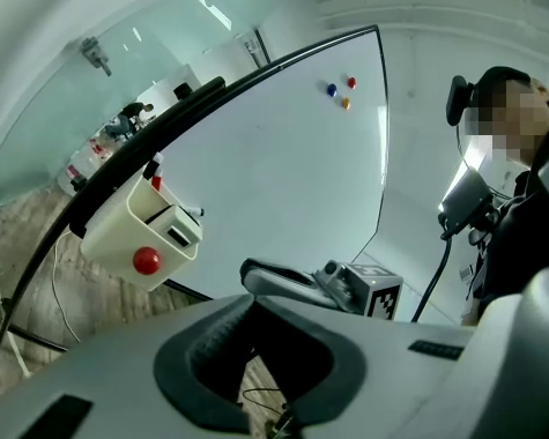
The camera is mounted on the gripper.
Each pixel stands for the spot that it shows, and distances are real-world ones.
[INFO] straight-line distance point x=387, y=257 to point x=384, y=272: 156.3 cm
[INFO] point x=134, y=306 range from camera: 103.4 cm
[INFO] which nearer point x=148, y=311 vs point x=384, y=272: point x=384, y=272
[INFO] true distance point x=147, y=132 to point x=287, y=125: 24.9 cm
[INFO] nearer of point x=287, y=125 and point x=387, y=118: point x=287, y=125
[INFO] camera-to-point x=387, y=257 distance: 146.3 cm
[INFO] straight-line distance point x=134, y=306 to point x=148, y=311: 14.4 cm
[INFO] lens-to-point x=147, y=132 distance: 17.7 cm
